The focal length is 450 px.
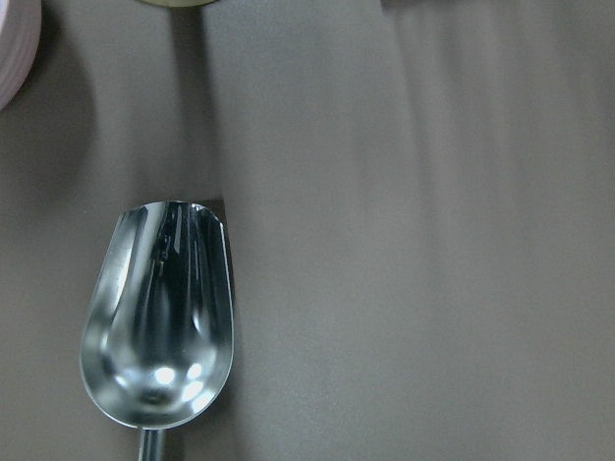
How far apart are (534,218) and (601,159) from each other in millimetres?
67

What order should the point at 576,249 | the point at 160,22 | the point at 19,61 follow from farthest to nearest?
the point at 576,249, the point at 160,22, the point at 19,61

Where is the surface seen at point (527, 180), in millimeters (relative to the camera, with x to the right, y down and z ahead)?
(163, -37, 337)

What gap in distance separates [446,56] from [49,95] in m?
0.285

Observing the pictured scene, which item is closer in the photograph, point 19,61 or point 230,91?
point 19,61

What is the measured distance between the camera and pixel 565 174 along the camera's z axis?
1.109 feet

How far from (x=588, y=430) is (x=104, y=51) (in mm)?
454

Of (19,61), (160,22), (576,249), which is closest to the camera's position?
(19,61)

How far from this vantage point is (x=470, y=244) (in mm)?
337

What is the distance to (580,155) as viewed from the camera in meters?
0.338

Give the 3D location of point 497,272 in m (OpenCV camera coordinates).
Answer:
(0.142, 0.031, 0.338)

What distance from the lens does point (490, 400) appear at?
34.2 cm

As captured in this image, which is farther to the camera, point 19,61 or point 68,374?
point 68,374

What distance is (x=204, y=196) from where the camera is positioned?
1.070 feet

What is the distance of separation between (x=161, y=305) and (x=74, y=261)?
0.261ft

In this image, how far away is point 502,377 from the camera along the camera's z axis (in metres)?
0.341

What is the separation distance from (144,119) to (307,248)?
0.148 meters

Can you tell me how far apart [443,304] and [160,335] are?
0.201 metres

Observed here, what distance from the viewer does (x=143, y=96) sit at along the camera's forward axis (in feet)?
1.055

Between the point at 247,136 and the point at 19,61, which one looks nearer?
the point at 19,61

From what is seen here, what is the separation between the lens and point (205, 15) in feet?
1.054

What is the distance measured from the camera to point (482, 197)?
33.6 cm

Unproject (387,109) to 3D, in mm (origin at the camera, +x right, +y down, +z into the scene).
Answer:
(58, -88, 330)
